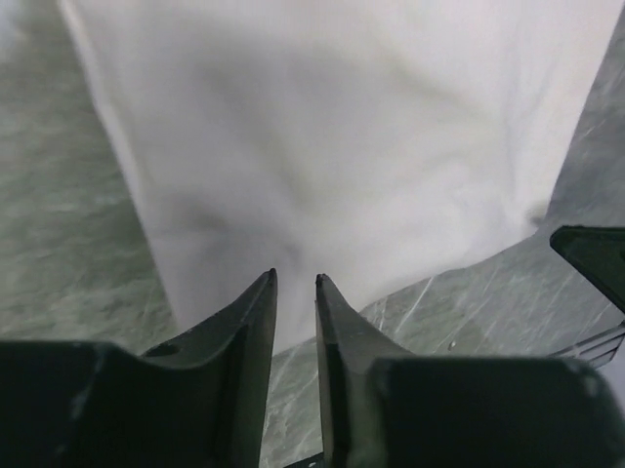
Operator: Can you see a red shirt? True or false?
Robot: false
